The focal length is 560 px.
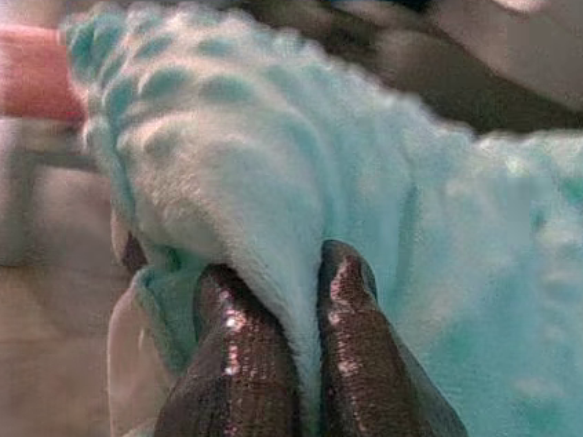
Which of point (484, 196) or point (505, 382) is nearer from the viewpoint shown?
point (505, 382)

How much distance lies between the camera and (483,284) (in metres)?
0.125

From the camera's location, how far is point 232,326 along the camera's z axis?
0.227ft

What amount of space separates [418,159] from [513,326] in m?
0.051

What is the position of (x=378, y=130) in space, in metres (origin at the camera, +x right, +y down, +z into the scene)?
(0.022, -0.022, 0.146)

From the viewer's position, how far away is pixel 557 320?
129mm

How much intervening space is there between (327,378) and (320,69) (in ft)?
0.330

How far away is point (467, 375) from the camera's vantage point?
10.6 cm

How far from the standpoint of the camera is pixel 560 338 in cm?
12.5

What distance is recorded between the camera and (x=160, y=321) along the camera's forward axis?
11.1 centimetres

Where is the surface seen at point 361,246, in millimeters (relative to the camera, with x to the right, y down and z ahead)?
(14, 6, 114)

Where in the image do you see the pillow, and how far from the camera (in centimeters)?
[421,258], 12.4 centimeters

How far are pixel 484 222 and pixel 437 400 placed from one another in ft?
0.281

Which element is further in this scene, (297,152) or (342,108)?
(342,108)

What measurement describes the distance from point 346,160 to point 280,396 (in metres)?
0.072

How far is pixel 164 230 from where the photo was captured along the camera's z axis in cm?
9.7

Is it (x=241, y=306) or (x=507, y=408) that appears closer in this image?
(x=241, y=306)

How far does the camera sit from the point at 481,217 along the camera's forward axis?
0.144 meters
